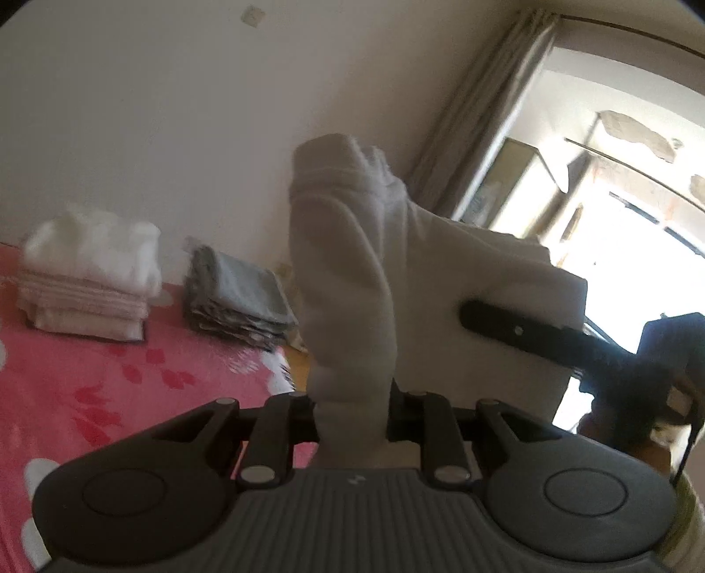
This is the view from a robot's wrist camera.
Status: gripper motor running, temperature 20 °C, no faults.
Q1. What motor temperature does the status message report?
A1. 20 °C

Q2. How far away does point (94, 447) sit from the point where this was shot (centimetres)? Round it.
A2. 36 centimeters.

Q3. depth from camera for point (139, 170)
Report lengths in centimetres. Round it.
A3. 113 centimeters.

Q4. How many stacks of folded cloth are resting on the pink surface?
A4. two

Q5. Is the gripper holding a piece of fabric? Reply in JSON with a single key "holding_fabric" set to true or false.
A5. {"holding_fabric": true}

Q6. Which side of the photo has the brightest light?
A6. the right side

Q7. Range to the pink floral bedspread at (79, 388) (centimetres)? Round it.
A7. 41 centimeters.

